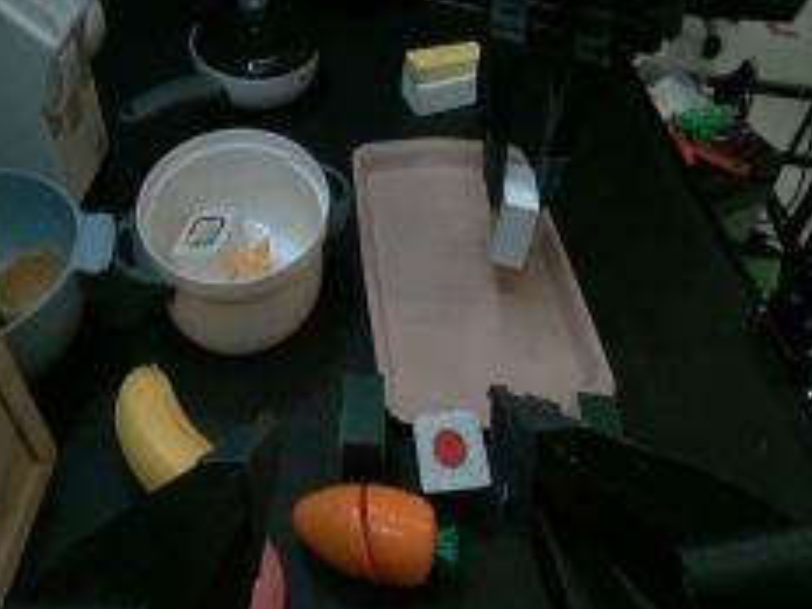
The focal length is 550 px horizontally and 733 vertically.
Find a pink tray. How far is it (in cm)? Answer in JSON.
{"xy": [449, 323], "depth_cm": 40.5}
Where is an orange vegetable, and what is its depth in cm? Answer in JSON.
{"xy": [372, 533], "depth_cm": 27.5}
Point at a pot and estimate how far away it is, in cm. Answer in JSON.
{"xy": [274, 183], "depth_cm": 40.7}
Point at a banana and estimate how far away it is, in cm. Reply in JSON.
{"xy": [159, 442], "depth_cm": 29.8}
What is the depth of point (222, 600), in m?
0.082
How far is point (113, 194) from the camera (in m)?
0.460
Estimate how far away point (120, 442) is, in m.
0.310
